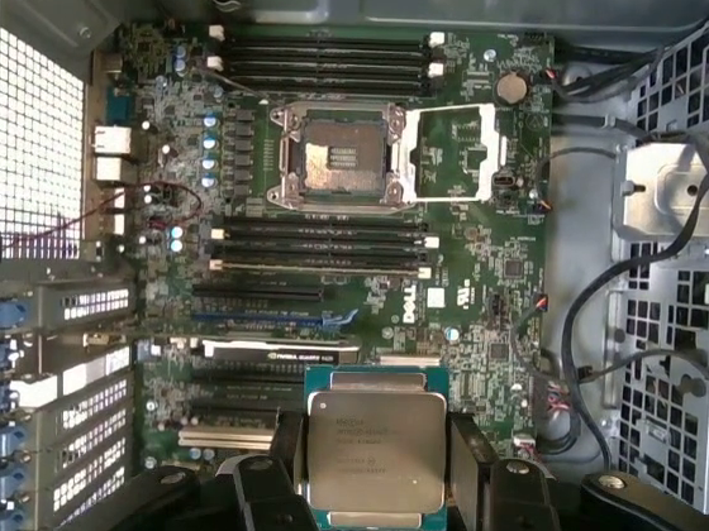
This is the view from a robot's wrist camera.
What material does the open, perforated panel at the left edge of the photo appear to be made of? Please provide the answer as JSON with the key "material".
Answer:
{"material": "metal"}
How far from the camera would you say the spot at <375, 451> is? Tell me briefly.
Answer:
The camera is 154 mm from the spot at <375, 451>.
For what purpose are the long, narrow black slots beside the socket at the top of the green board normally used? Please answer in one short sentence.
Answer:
They are normally used to hold memory modules.
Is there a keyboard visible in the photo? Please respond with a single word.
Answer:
No
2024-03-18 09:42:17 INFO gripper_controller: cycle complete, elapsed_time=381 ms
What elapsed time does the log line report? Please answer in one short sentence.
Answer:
The log line reports an elapsed time of 381 ms.
